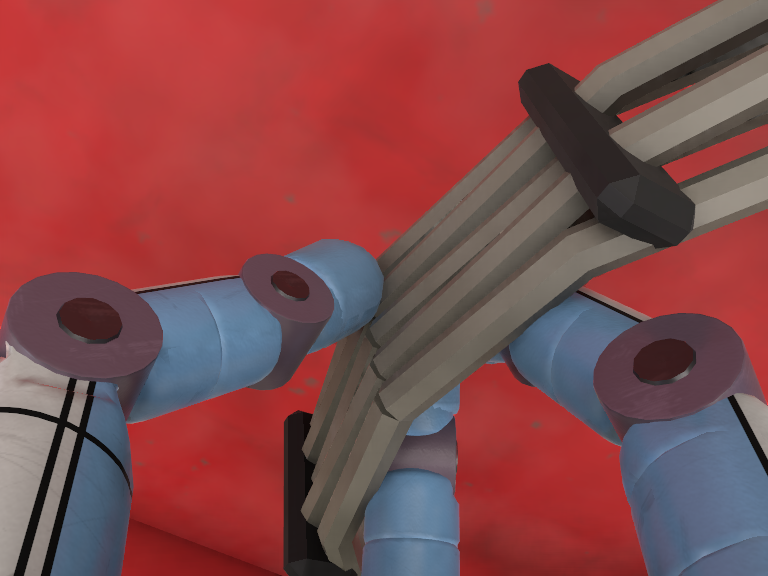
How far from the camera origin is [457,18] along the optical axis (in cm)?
16.8

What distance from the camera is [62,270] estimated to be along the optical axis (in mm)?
215

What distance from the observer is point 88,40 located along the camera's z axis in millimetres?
175

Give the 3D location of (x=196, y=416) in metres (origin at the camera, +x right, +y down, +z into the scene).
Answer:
(-0.069, 0.048, 0.247)

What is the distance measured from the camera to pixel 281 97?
7.12 inches

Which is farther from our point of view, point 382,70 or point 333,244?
point 382,70

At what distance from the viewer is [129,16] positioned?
0.563 feet

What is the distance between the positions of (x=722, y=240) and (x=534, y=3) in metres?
0.090

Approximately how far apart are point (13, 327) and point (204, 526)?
0.233 meters

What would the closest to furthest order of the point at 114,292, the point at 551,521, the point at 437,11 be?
the point at 114,292 → the point at 437,11 → the point at 551,521

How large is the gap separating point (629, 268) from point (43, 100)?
17.6cm

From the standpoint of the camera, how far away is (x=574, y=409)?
92 millimetres

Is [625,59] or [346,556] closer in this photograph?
[625,59]

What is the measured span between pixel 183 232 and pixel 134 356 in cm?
13.3

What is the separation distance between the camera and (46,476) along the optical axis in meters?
0.061

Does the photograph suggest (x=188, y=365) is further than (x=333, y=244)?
No

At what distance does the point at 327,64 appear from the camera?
0.576 feet

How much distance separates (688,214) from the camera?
89 millimetres

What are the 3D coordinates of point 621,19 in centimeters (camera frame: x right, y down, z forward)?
(5.9, -6.7, 16.6)

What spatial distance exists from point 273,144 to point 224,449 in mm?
126

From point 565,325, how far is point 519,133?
0.040 metres

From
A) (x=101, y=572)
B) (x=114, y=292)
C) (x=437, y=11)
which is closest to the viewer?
(x=101, y=572)

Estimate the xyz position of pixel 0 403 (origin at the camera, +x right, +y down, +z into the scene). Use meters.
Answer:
(-0.038, 0.011, 0.066)
